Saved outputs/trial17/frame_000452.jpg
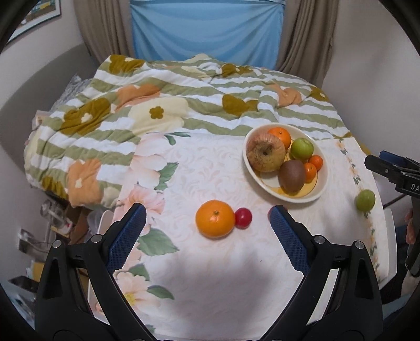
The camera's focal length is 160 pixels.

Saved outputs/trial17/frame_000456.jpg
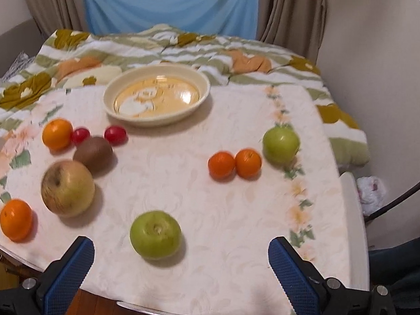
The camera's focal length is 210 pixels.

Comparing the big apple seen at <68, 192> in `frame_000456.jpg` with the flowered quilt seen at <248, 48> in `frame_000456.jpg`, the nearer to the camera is the big apple.
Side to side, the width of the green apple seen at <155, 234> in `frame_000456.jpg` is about 4.9 centimeters.
